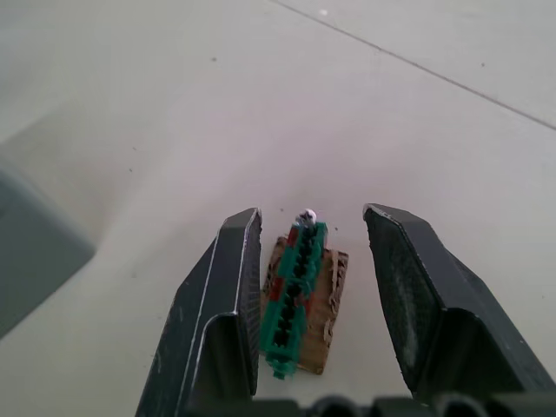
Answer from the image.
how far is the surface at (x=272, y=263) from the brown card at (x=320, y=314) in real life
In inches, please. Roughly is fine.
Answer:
~1 in.
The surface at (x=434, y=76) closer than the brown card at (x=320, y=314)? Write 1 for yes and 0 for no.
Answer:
0
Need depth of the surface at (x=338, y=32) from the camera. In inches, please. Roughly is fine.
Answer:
~8 in.
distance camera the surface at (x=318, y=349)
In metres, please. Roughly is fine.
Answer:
~0.11 m.
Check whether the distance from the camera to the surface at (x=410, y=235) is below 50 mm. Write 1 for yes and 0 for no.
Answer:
0
